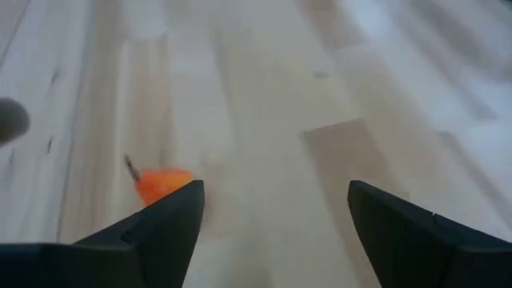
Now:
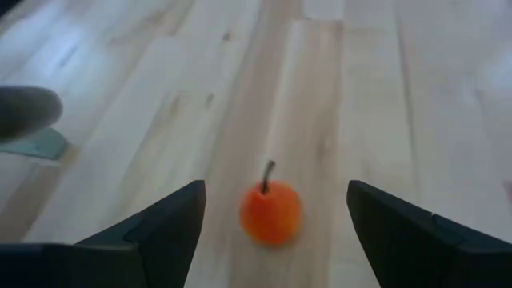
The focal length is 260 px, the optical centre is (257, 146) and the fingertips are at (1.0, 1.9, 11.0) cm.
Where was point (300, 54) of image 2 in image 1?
[133, 73]
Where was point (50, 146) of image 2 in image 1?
out of view
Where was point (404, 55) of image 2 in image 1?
[218, 51]
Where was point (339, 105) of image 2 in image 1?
[172, 106]
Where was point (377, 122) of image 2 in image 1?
[205, 113]
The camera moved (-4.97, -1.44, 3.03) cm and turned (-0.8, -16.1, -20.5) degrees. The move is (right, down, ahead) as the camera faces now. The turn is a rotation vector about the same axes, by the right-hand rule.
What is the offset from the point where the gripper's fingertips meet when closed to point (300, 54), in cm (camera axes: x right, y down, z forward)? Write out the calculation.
Match in image 1: (133, 73)
Lens distortion: small
With the camera's turn undone = (133, 73) rotated by (0.8, 16.1, 20.5) degrees = (243, 51)
Parallax in x = 243 - 300 = -57 px
Pixels from centre = 243 - 257 = -14 px
Depth = (focal length * move right - pixels from centre * move ahead) / parallax = (260 * (-4.97) - (-14) * 3.03) / (-57) = (-1292.2 - (-42.42)) / (-57) = -1249.78 / (-57) = 21.9 cm
Right of the camera ≈ 3.6 cm
Down from the camera ≈ -7.9 cm
Offset = (right, down, depth) - fingertips = (3.6, -7.9, 21.9) - (1.0, 1.9, 11.0) = (2.6, -9.8, 10.9) cm
Between the fingers? no
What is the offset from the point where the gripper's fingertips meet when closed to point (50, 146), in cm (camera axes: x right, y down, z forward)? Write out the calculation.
Match in image 1: out of view, so can't triangulate
Estimated depth ≈ 17.5 cm
Right of the camera ≈ -14.1 cm
Down from the camera ≈ 0.0 cm
Offset = (right, down, depth) - fingertips = (-14.1, 0.0, 17.5) - (1.0, 1.9, 11.0) = (-15.1, -1.9, 6.5) cm
Between the fingers? no
